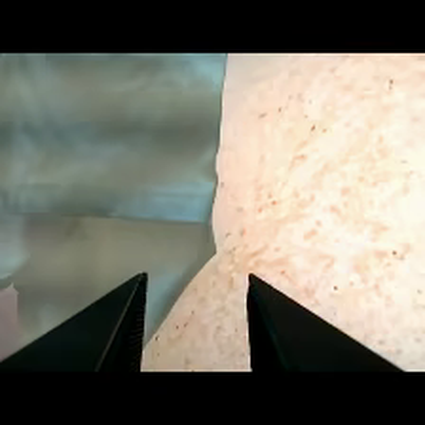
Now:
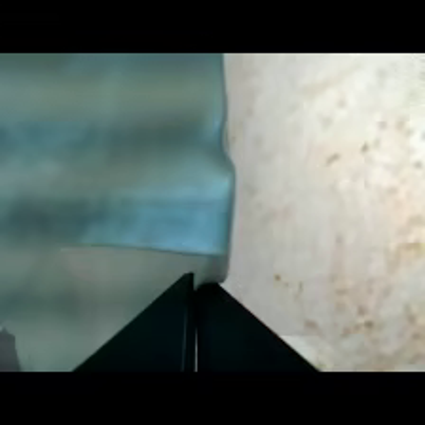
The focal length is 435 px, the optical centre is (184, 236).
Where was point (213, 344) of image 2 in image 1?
on the gripper
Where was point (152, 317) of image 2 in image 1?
on the gripper
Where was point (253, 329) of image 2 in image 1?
on the gripper
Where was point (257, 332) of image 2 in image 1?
on the gripper
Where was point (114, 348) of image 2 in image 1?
on the gripper
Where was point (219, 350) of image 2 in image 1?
on the gripper
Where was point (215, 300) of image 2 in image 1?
on the gripper
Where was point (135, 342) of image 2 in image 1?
on the gripper
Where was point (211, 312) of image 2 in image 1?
on the gripper
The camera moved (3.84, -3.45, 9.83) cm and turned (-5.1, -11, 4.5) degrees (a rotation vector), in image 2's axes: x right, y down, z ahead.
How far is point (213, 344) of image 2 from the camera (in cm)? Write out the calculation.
Match in image 1: it moves with the camera, so can't triangulate
Depth by eye ≈ 12.1 cm
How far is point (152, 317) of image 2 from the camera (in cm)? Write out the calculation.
Match in image 1: it moves with the camera, so can't triangulate
Depth by eye ≈ 12.4 cm
